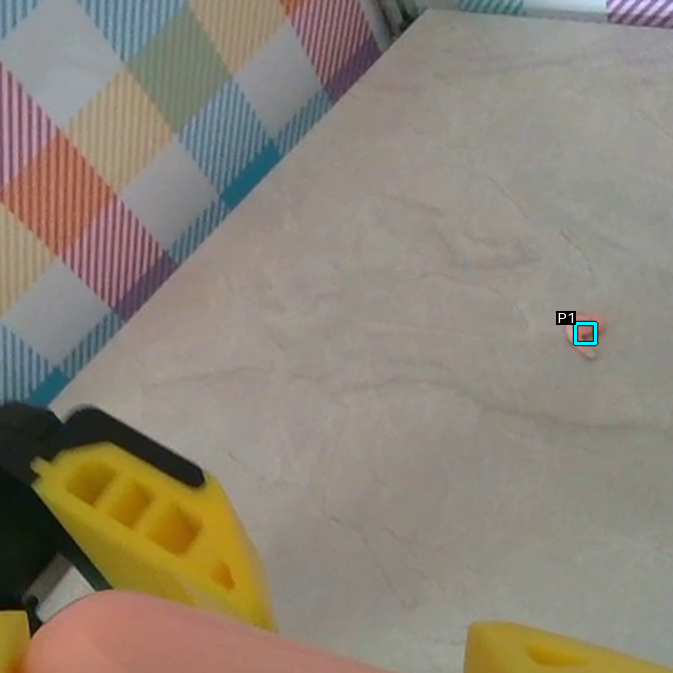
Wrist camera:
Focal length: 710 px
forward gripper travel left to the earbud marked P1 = 35.9 cm
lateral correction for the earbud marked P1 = right
